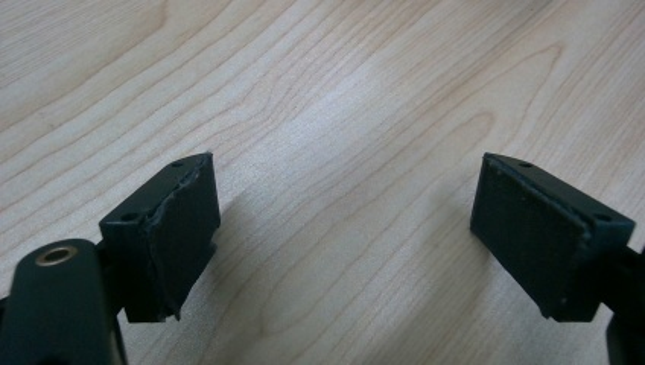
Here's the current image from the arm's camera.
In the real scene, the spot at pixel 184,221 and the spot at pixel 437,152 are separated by 3 inches, point to point.
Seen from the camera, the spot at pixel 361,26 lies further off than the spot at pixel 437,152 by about 1 inch.
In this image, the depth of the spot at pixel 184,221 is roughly 3 inches.
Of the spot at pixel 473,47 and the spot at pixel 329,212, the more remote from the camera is the spot at pixel 473,47.
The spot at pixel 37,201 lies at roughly 4 inches from the camera.
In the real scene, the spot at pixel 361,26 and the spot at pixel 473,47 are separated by 2 inches, point to point.
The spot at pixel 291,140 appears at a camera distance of 4 inches.
